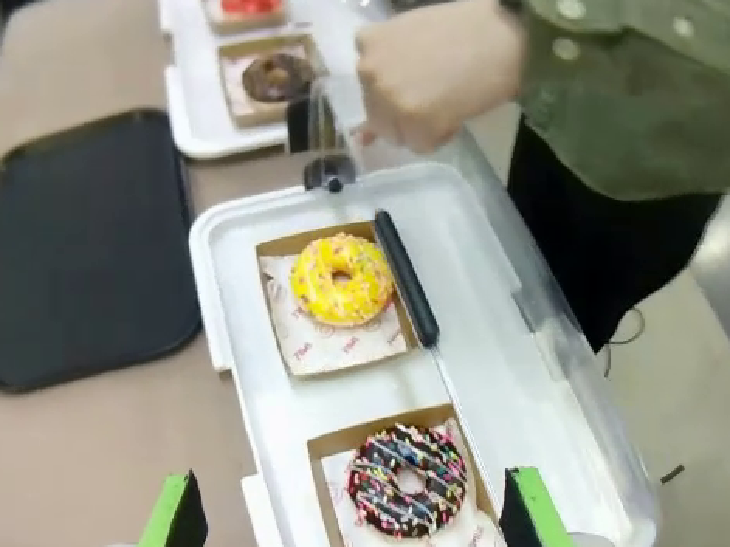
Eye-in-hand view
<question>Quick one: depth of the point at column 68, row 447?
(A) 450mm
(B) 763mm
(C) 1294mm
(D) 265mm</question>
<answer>(A) 450mm</answer>
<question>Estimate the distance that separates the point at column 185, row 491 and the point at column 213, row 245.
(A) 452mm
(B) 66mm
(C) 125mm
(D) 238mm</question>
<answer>(A) 452mm</answer>
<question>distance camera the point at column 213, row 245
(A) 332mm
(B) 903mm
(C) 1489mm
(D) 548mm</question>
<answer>(D) 548mm</answer>
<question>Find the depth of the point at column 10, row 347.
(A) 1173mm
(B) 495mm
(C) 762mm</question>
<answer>(B) 495mm</answer>
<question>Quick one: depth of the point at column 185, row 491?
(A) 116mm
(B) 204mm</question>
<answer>(A) 116mm</answer>
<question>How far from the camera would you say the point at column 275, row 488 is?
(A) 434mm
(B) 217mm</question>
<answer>(A) 434mm</answer>
